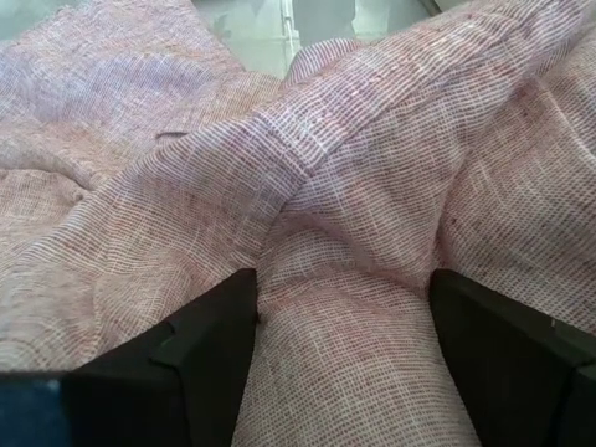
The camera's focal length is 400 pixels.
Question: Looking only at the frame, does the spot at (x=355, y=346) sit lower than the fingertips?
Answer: yes

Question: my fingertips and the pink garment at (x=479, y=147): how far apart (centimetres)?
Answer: 5.1 cm

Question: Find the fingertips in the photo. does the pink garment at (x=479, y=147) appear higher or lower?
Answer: higher

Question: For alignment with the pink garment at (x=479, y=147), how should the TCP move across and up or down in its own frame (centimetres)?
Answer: right by 3.3 cm, up by 3.8 cm

